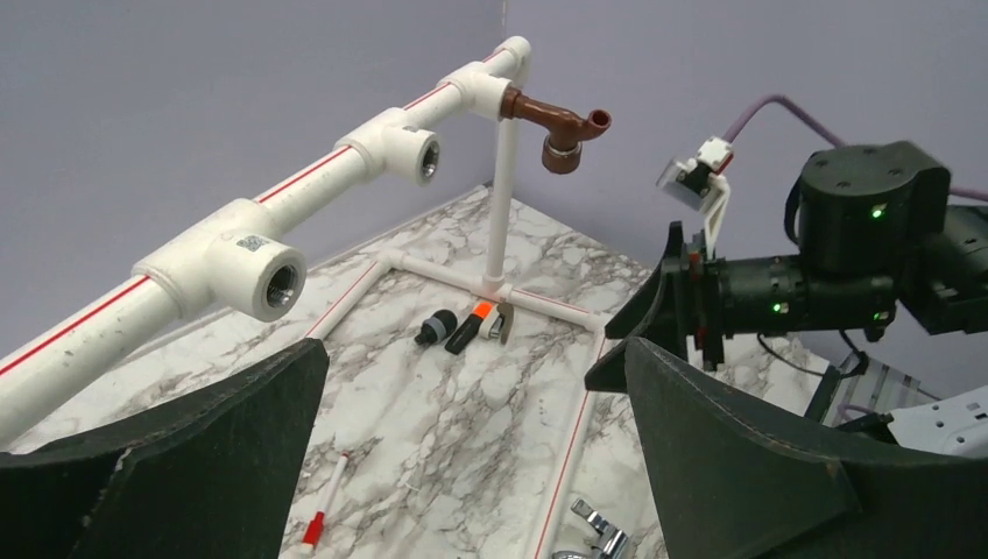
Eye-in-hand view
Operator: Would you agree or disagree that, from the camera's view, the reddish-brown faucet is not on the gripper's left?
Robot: agree
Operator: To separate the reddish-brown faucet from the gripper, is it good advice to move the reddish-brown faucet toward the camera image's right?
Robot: yes
